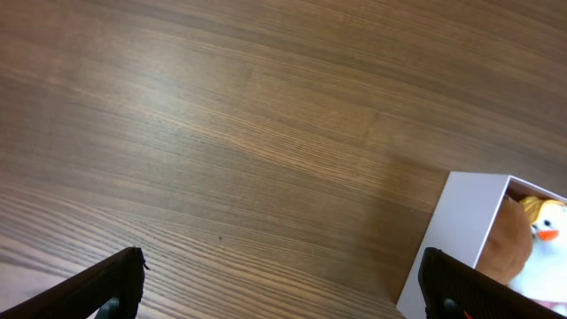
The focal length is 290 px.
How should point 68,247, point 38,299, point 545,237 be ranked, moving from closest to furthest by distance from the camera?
point 38,299 < point 545,237 < point 68,247

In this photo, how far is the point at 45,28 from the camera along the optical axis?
1.115 ft

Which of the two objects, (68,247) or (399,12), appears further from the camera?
(399,12)

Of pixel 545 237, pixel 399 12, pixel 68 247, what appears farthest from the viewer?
pixel 399 12

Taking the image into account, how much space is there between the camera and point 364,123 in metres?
0.366

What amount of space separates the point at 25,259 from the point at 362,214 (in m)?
0.410

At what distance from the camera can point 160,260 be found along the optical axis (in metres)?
0.348

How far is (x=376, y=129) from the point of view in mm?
367

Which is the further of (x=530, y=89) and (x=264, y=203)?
(x=530, y=89)

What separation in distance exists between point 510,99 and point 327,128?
0.828ft

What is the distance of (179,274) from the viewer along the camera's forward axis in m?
0.350

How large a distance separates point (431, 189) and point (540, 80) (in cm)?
21.3

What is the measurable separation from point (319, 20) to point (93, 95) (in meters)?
0.292

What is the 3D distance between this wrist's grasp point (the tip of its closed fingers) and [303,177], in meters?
0.267

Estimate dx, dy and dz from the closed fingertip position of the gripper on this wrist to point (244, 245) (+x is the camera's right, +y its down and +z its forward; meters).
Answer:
(-0.049, 0.072, 0.260)

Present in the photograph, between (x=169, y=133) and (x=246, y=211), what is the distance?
0.134 m

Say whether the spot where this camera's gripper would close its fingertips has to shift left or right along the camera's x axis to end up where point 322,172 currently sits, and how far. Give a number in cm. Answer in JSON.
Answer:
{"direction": "right", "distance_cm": 4.8}

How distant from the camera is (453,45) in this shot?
0.375 meters

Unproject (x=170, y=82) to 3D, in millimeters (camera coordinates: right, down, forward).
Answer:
(-139, -94, 350)

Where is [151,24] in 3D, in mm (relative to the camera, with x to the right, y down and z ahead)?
(-163, -166, 348)

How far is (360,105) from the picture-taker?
1.200 feet

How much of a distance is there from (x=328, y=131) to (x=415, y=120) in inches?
4.58

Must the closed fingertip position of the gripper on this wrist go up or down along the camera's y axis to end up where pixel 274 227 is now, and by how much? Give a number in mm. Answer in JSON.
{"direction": "down", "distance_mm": 50}

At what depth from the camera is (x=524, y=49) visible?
0.381 metres

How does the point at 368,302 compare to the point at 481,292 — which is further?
the point at 368,302

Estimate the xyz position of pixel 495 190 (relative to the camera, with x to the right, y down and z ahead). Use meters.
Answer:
(0.214, 0.031, 0.288)

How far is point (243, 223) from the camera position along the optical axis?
0.355m
